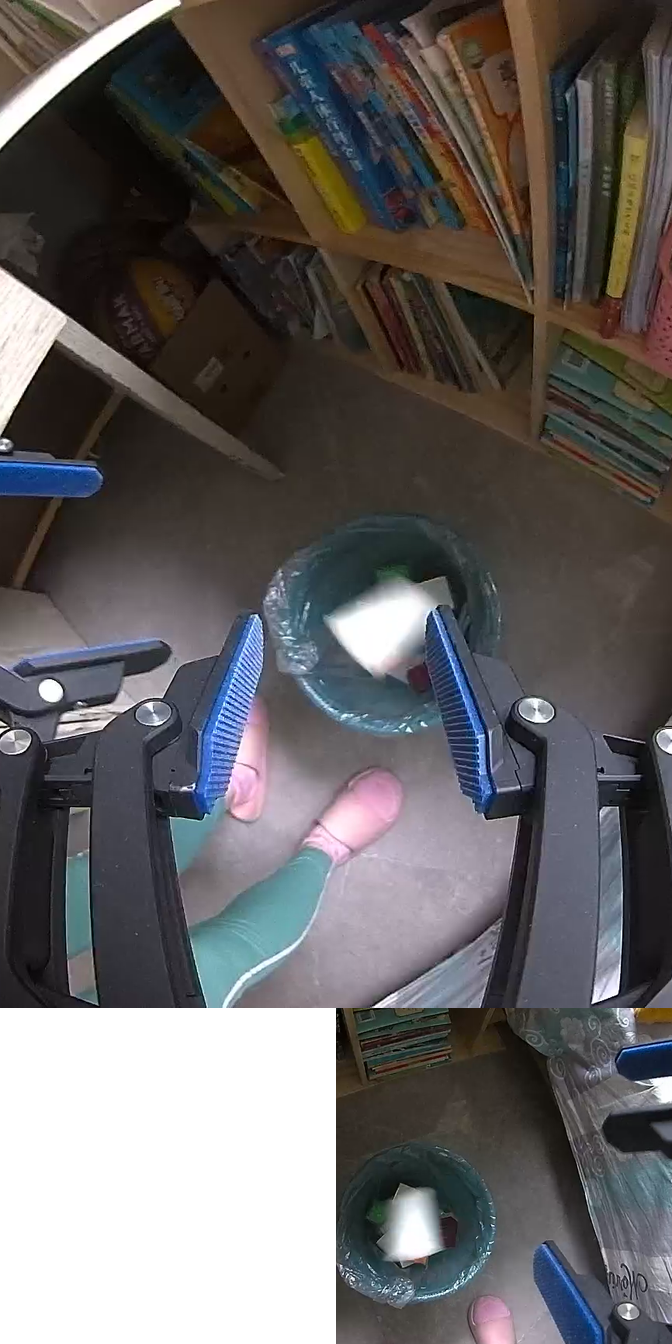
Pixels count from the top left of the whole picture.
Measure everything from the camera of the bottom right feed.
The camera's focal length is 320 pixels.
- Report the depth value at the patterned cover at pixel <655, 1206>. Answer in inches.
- 20.6 inches
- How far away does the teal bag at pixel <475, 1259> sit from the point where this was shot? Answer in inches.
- 18.9 inches
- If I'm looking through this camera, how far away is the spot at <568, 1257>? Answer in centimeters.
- 81.9 centimeters
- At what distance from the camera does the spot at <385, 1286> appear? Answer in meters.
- 0.418 meters
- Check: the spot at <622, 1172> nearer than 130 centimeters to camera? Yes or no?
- Yes
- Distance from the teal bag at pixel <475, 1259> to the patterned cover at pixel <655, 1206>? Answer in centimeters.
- 33.0 centimeters
